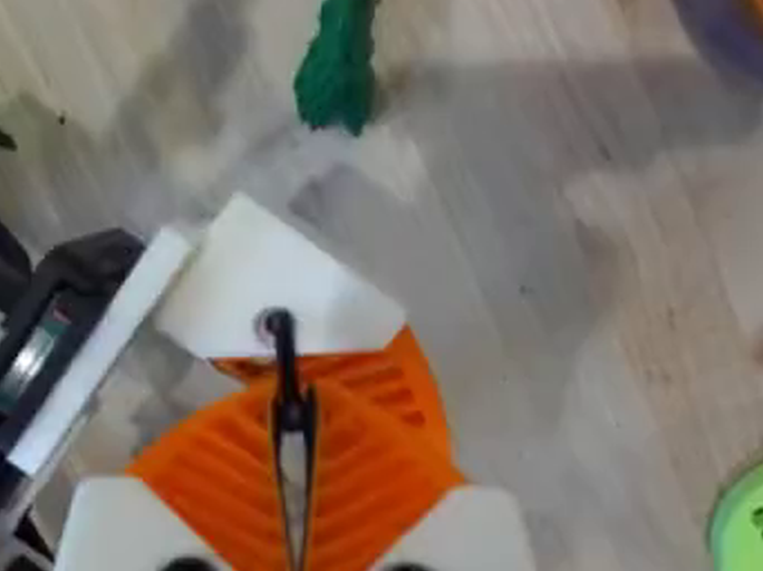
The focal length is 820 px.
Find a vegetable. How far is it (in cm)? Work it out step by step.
Pixel: (340, 63)
Edges: (303, 54), (370, 58)
Span in pixels = √((370 - 303)² + (58 - 54)²) = 67 px
True span ≈ 2.7 cm
Distance = focal length × true span / span in pixels = 820 × 2.7 / 67 = 33.0 cm
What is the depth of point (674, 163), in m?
0.333
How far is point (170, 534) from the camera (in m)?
0.152
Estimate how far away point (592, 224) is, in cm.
34.5
